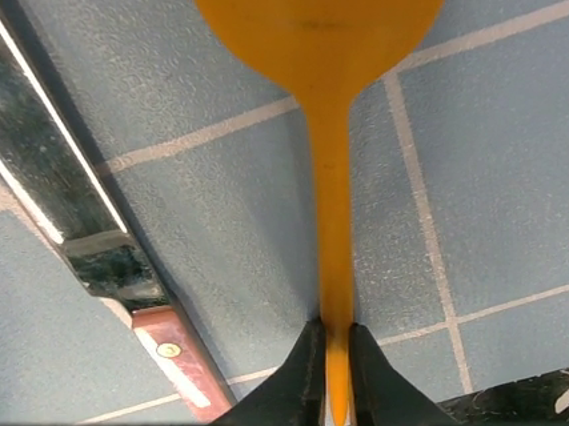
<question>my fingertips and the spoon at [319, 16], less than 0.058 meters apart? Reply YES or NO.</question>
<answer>NO</answer>
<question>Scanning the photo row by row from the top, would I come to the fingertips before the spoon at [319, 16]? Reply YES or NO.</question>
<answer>NO</answer>
